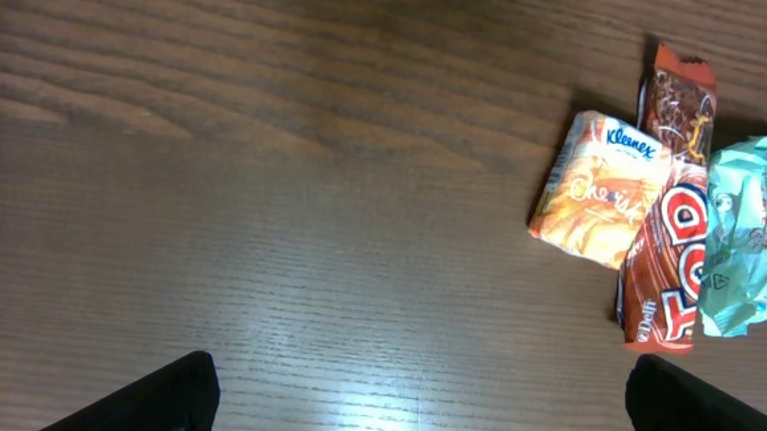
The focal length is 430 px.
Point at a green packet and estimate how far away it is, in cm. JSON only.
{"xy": [753, 189], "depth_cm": 23.7}
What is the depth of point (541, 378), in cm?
27.1
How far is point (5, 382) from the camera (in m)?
0.23
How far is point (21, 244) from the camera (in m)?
0.22
